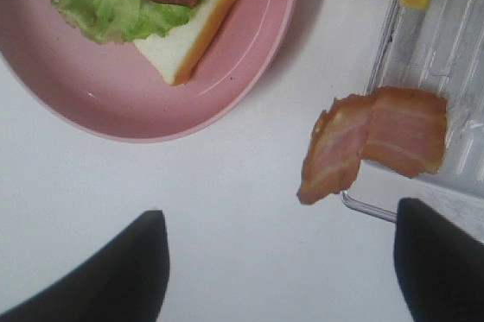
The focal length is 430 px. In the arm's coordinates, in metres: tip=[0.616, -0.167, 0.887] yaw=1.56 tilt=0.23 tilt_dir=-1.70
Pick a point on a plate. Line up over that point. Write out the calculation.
Plate: pixel (105, 89)
Spot straight below the gripper: (296, 171)
Offset right in the image ≈ -0.143 m
Offset up in the image ≈ -0.005 m, after correcting for the viewing angle (in raw pixels, the point is above the landing spot)
Image right, in the arm's axes = (cos(yaw), sin(yaw)) = (cos(1.56), sin(1.56)) = (0.011, 1.000)
Image up, in the arm's axes = (-sin(yaw), cos(yaw)) = (-1.000, 0.011)
Move = offset right × image right + offset up × image up = -0.143 × (0.011, 1.000) + (-0.005) × (-1.000, 0.011) = (0.003, -0.143) m
Target = tip + move = (0.616, -0.167) + (0.003, -0.143) = (0.619, -0.310) m
Length of the move = √(0.003² + (-0.143)²) = 0.143 m
Lined up before the move (within 0.02 m)? 0.143 ≥ 0.02, so no
